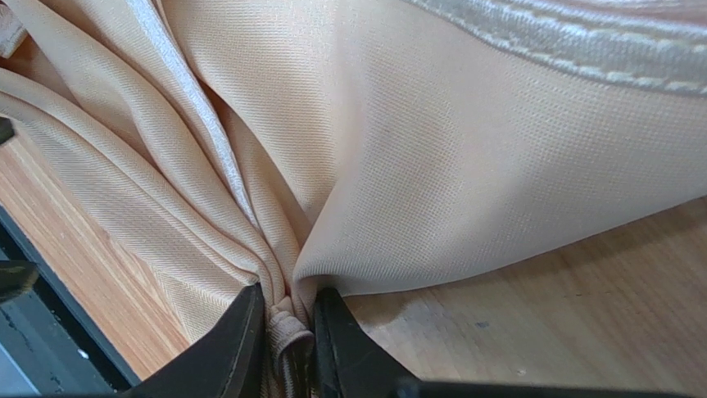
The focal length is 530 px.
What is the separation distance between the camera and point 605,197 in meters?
0.10

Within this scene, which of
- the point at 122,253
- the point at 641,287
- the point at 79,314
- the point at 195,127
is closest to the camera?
the point at 641,287

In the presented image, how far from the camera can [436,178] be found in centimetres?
11.0

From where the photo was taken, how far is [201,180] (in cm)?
14.0

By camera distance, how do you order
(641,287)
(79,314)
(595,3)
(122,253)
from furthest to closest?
(79,314) > (122,253) > (641,287) > (595,3)

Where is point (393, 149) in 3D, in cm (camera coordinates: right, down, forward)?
(0.8, -1.0, 11.2)

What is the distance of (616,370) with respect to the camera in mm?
121

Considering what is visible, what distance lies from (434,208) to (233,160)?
0.182 ft

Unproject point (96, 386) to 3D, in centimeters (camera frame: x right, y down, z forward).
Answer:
(-15.6, 11.4, 29.8)

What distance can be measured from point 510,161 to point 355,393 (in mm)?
51

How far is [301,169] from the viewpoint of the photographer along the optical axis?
0.14 metres

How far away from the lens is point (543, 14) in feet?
0.30

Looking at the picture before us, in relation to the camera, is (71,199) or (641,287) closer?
(641,287)

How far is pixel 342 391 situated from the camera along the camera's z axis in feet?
0.24

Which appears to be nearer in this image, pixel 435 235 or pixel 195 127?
pixel 435 235

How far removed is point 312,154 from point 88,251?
153 millimetres

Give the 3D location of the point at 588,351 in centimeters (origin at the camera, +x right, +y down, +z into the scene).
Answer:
(5.2, 3.4, 12.2)

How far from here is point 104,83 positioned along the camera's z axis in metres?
0.14

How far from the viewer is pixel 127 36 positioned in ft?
0.45

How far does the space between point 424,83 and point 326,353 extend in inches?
2.17

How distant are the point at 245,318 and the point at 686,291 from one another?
86mm

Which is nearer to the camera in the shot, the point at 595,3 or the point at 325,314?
the point at 595,3

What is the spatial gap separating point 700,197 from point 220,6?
0.11 metres
